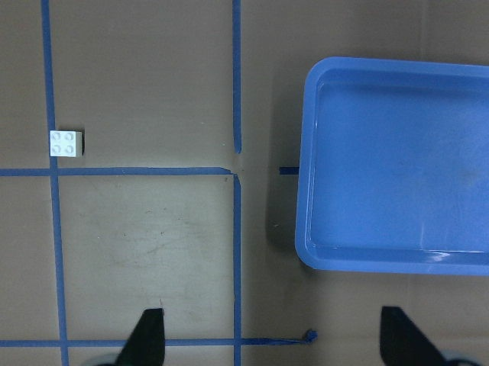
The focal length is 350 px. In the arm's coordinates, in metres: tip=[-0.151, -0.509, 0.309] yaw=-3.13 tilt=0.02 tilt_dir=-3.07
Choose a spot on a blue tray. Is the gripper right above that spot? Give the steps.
Blue tray: pixel (393, 200)
Spot straight below the gripper: (251, 202)
Error right in the image ~ 0.191 m
Error up in the image ~ 0.001 m
Image right, in the arm's axes = (cos(yaw), sin(yaw)) = (cos(-3.13), sin(-3.13)) = (-1.000, -0.012)
Image up, in the arm's axes = (-sin(yaw), cos(yaw)) = (0.012, -1.000)
Move = error right * image right + error up * image up = 0.191 * (-1.000, -0.012) + 0.001 * (0.012, -1.000) = (-0.191, -0.003) m
Target = tip + move = (-0.151, -0.509) + (-0.191, -0.003) = (-0.342, -0.512) m
Length of the move = sqrt((-0.191)**2 + (-0.003)**2) = 0.191 m
Lined up (within 0.02 m)? 0.191 >= 0.02, so no
